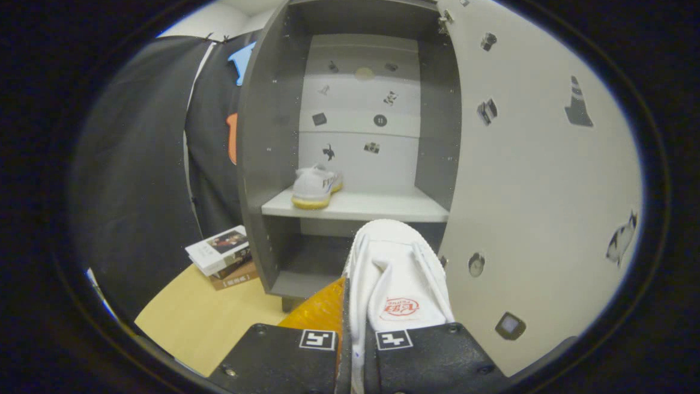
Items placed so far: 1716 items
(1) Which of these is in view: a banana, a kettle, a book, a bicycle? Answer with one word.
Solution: Book
(2) Pick the nearer of the point at (x=352, y=100) and the white shoe @ (x=317, y=187).
Solution: Checking the point at (x=352, y=100) against the white shoe @ (x=317, y=187), the one with less depth is the white shoe @ (x=317, y=187).
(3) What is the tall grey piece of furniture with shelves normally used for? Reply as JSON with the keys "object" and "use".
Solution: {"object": "shelving unit", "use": "storing or displaying items"}
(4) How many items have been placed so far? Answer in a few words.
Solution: 1716 items
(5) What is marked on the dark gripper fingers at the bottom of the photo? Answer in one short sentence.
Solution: Each finger has a square black-and-white marker on it.
